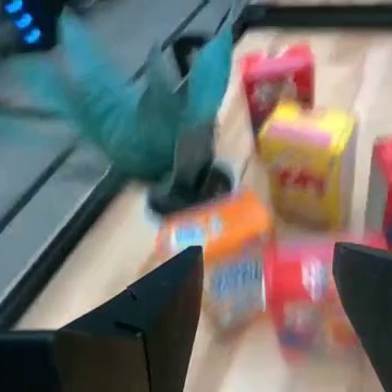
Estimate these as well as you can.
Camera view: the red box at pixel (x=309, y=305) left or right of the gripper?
right
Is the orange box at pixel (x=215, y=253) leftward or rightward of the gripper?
left
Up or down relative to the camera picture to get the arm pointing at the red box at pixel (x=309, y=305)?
down
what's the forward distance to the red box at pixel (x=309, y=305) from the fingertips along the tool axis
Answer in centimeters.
about 8.3 cm
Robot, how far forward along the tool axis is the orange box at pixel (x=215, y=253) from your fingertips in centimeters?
about 11.6 cm
